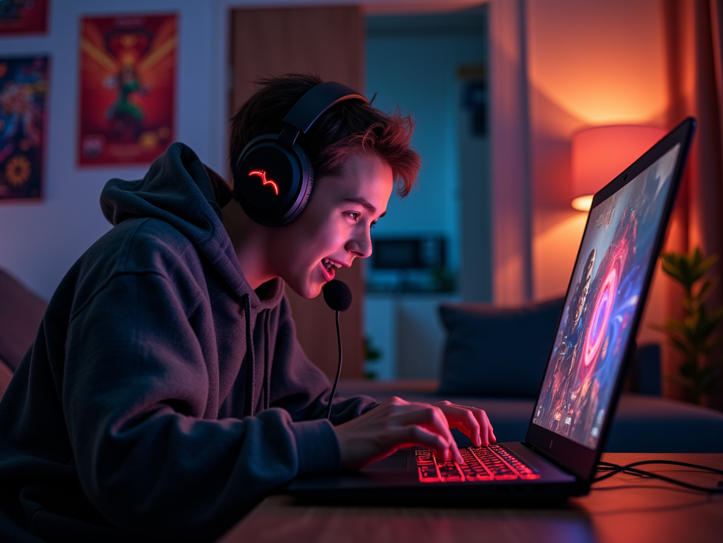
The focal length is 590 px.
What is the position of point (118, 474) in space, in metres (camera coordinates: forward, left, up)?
(0.51, 0.21, -0.18)

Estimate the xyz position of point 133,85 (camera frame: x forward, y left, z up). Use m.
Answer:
(3.11, 1.21, 0.98)

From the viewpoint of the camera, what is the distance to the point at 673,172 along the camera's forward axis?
468 millimetres

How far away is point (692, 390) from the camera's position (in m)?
2.41

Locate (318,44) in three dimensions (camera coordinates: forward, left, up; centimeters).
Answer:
(309, 23, 119)

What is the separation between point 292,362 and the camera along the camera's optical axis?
1.04 meters

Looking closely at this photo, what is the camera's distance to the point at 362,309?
3.03 metres

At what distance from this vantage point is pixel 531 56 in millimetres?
2957

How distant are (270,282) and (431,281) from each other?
4402 millimetres

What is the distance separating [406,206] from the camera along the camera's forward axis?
6.30 meters

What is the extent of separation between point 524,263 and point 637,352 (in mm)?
903

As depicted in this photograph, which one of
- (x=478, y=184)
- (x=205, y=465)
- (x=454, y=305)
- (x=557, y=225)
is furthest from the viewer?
(x=478, y=184)

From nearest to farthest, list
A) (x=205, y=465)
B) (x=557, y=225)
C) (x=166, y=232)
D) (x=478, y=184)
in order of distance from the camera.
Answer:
(x=205, y=465) < (x=166, y=232) < (x=557, y=225) < (x=478, y=184)

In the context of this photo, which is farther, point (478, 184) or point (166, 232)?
point (478, 184)

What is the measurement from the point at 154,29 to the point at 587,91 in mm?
2256

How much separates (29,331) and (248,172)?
1.16m

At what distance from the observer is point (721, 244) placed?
2588mm

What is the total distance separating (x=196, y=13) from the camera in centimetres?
309

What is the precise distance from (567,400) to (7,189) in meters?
3.31

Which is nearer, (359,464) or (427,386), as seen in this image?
(359,464)

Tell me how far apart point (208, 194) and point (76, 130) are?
105 inches

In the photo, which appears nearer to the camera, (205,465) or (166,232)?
(205,465)

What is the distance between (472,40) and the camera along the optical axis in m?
5.82
